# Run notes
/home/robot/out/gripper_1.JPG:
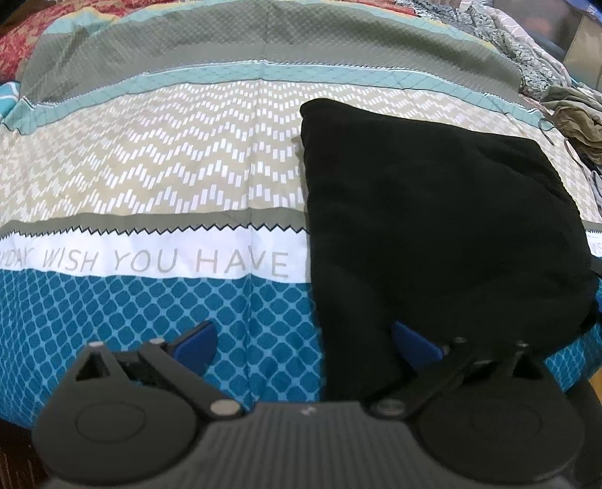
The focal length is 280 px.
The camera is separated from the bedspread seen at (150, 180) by 22 centimeters.
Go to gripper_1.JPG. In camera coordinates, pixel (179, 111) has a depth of 29 centimeters.
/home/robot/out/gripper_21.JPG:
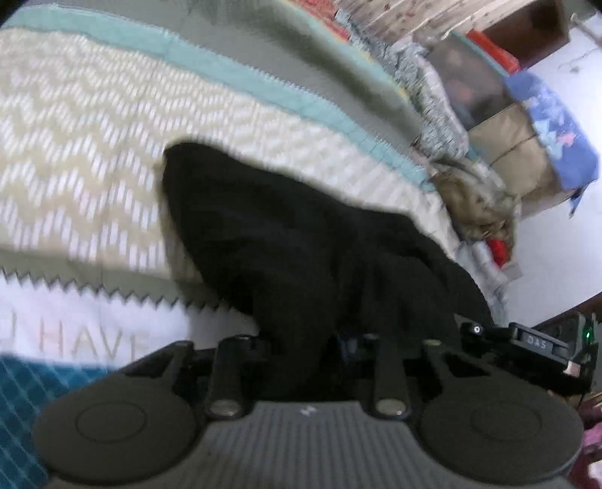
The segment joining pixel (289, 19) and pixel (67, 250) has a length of 55 centimeters.
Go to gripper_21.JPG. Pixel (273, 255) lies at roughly 15 centimeters from the camera.
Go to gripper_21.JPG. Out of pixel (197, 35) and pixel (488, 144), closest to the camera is pixel (197, 35).
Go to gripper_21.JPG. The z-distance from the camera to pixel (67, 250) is 12 centimeters.
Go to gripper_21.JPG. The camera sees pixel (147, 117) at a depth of 20 centimeters.
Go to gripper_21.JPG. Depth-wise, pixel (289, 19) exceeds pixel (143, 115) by 20 centimeters.
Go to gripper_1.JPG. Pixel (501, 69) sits 49 centimeters from the camera.
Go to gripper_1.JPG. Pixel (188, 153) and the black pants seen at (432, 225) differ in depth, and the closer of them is the black pants seen at (432, 225).
